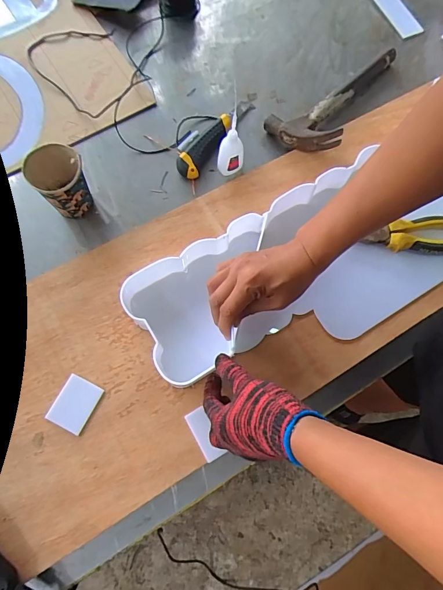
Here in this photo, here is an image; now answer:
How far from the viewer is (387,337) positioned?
0.521m

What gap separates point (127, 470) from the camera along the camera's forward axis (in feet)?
1.508

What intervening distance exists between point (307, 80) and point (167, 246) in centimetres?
42.0

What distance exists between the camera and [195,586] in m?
1.062

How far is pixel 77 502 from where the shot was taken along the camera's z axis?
17.53 inches

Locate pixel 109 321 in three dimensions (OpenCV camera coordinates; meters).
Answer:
(-0.157, 0.037, 0.515)

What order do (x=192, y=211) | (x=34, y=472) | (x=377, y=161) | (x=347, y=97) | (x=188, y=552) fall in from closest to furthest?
(x=377, y=161) < (x=34, y=472) < (x=192, y=211) < (x=347, y=97) < (x=188, y=552)

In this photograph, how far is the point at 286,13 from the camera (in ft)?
2.385

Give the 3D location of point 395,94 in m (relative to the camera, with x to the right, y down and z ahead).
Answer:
(0.319, -0.368, 0.675)

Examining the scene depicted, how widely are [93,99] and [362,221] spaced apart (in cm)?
51.7

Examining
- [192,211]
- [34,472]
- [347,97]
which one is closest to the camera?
[34,472]

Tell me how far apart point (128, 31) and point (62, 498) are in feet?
2.572

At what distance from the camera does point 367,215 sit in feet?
1.289

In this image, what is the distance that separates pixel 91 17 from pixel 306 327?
0.695 m

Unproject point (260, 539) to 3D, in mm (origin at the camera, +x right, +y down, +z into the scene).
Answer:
(117, 734, 1104)

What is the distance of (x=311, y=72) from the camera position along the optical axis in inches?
27.07

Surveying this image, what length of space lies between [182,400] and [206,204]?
0.969ft

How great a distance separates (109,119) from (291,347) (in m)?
0.477

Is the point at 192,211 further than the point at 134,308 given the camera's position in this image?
Yes

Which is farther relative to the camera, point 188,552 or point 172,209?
point 188,552

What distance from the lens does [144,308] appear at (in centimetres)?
52.4

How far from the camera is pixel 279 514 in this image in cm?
112.7

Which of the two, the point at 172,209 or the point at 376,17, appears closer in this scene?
the point at 172,209
